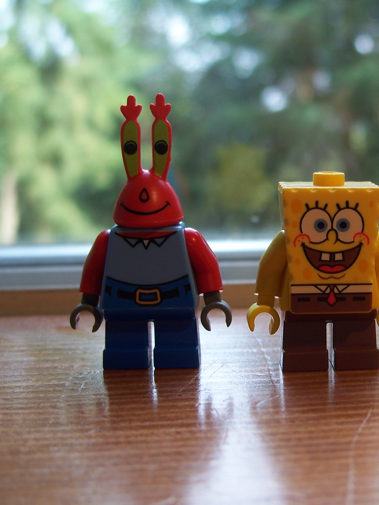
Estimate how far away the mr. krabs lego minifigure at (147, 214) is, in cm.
14.9
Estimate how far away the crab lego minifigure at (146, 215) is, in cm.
14.9
